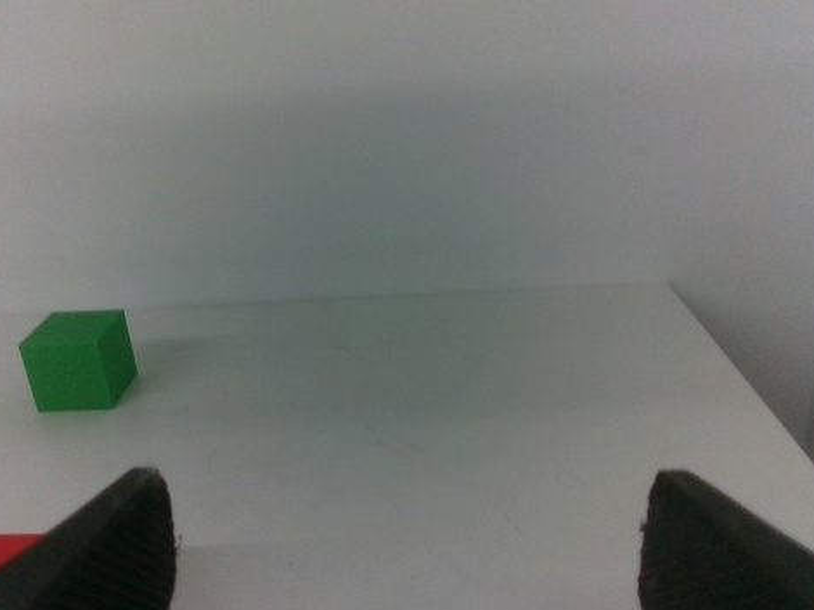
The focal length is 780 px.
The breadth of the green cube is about 7 centimetres.
